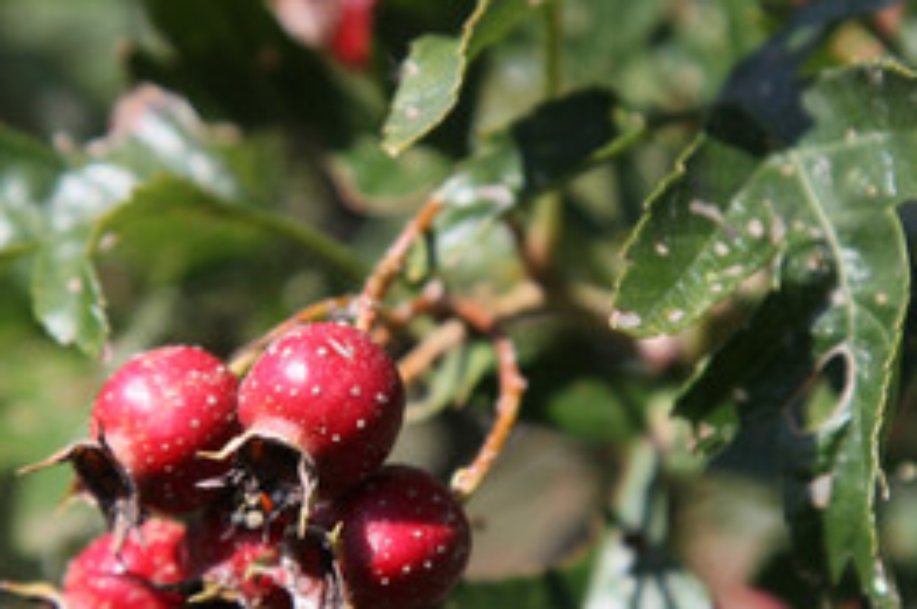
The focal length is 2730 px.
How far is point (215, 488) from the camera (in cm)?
17.6
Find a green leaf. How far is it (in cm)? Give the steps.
Location: (817, 292)
Edges: (803, 551), (831, 75)
Span in pixels = √((831 − 803)² + (551 − 75)²) = 477 px
True span ≈ 3.2 cm
Distance from the camera = focal length × true span ÷ span in pixels = 2730 × 3.2 ÷ 477 = 18.3 cm
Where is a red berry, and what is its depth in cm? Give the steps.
Location: (327, 400)
Edges: (267, 348), (386, 453)
Span in pixels = √((386 − 267)² + (453 − 348)²) = 159 px
True span ≈ 1.0 cm
Distance from the camera = focal length × true span ÷ span in pixels = 2730 × 1.0 ÷ 159 = 17.2 cm
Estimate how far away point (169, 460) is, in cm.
17.4
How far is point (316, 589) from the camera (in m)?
0.175
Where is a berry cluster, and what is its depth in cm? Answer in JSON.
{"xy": [250, 509], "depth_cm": 17.7}
